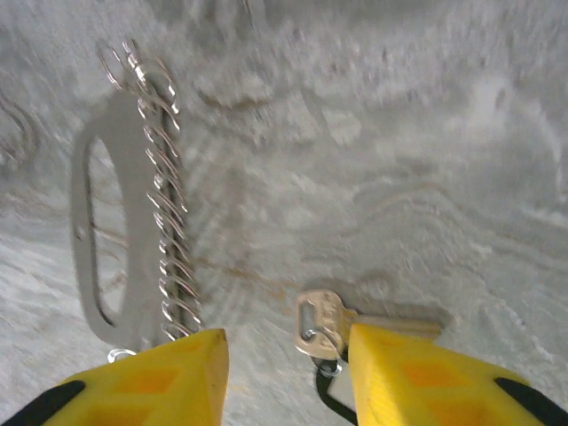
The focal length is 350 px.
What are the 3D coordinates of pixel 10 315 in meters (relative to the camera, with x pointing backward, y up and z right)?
(-0.238, -0.071, -0.191)

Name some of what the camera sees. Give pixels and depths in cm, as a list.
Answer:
- marble table (417, 132): 11.5 cm

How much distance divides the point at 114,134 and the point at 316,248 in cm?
12.8

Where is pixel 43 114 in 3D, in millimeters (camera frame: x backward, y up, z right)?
(-214, 62, -151)

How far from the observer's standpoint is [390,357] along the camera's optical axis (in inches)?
2.86

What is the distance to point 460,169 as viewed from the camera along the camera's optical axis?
0.11m

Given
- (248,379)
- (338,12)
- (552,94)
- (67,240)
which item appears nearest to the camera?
(552,94)

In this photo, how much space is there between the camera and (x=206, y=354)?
0.08 m

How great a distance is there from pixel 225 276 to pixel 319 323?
0.05 m

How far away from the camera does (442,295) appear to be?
11.3 cm

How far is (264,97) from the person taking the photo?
142 mm

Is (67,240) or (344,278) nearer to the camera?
(344,278)

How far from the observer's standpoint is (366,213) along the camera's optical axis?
12.4 cm

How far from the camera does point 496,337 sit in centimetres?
10.6

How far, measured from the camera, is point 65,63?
0.667ft

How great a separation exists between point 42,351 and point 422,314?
0.771 feet

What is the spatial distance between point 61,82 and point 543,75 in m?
0.24

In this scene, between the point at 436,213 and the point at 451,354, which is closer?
the point at 451,354
